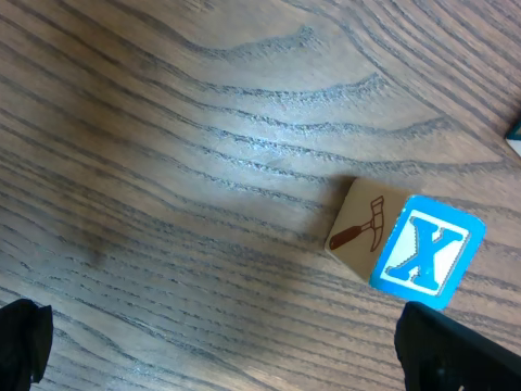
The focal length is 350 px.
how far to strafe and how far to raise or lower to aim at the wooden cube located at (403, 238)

Getting the TCP in line with the wooden cube located at (403, 238) takes 5.8 cm to the right and 1.5 cm up.

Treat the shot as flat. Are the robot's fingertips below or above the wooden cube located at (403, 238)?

In the shot, the robot's fingertips are below the wooden cube located at (403, 238).

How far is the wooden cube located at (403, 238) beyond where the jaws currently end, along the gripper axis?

Along the gripper's pointing direction, the wooden cube located at (403, 238) lies ahead of the fingertips by 1.8 cm.

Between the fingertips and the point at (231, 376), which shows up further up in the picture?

The fingertips are further up in the picture.

